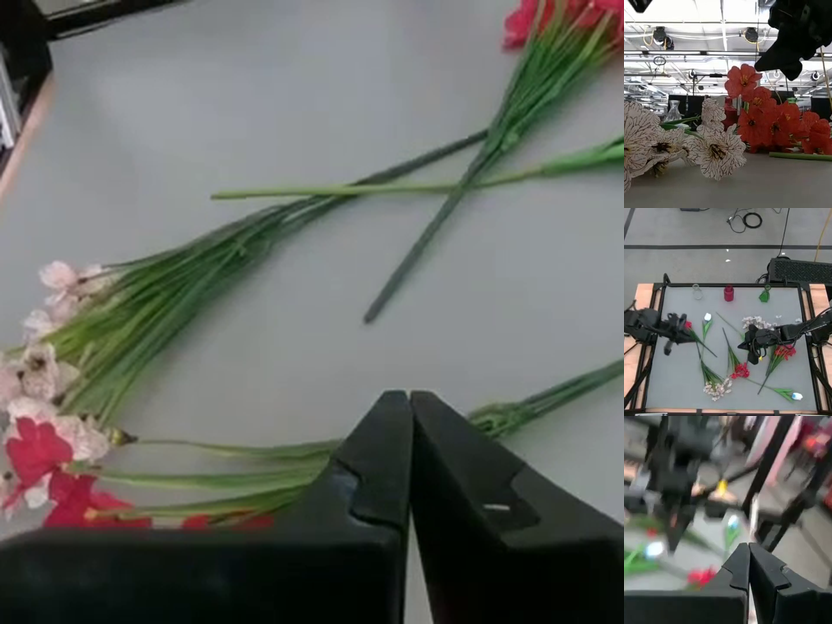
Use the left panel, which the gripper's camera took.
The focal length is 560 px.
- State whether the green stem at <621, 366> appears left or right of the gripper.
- right
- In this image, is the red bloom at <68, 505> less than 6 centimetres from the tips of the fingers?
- no
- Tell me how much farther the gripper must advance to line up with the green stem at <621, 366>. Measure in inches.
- 4.4 inches
